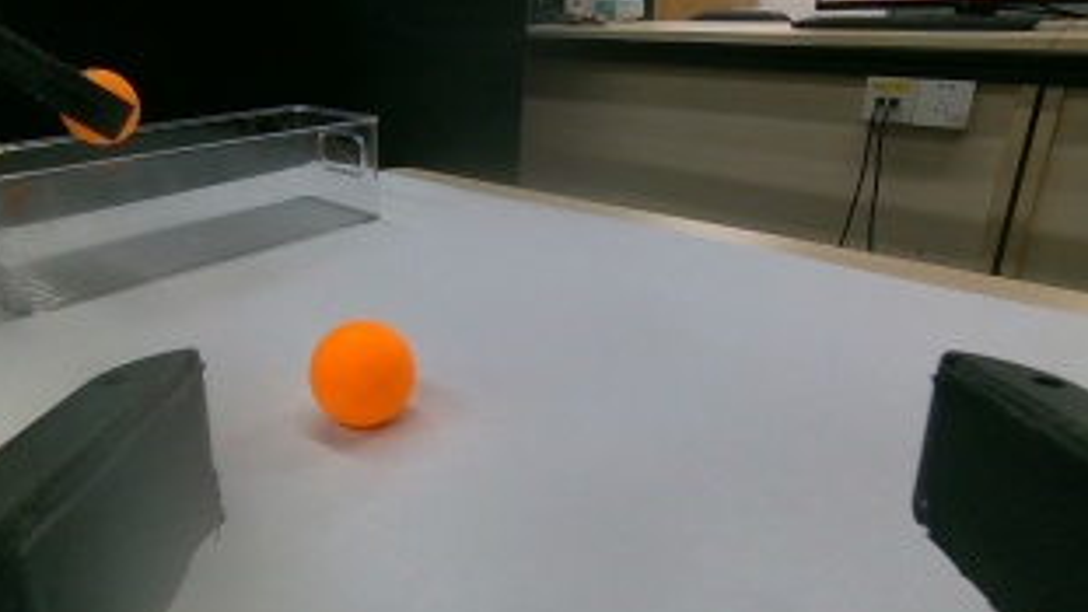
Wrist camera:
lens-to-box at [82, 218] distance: 396 millimeters
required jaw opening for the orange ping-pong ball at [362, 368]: 38 millimeters
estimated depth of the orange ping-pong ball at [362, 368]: 271 millimeters
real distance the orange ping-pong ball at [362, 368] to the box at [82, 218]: 221 millimeters
